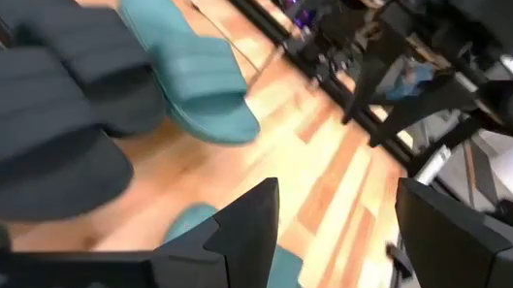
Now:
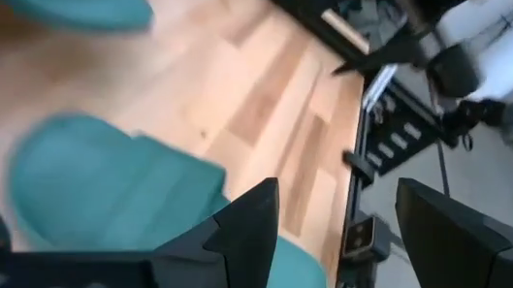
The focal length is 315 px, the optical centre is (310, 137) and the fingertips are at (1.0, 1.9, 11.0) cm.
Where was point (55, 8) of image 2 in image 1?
[202, 126]
